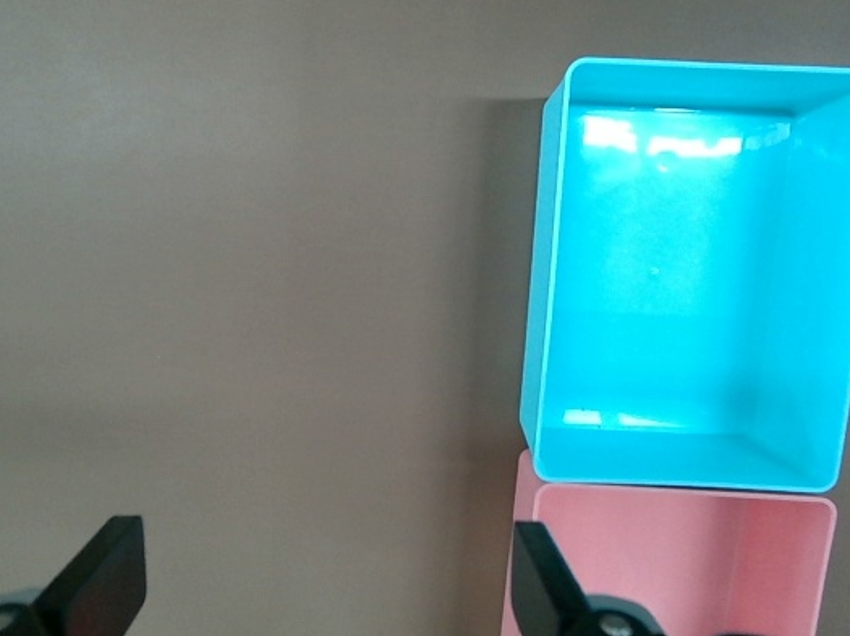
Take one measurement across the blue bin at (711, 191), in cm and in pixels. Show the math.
Physical span ≈ 31.6 cm
Edge pixels: (690, 484), (718, 64)
Span in the image = √((718 − 690)² + (484 − 64)²) = 421 px
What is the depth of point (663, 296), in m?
0.572
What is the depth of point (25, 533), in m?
0.614
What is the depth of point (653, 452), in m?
0.544
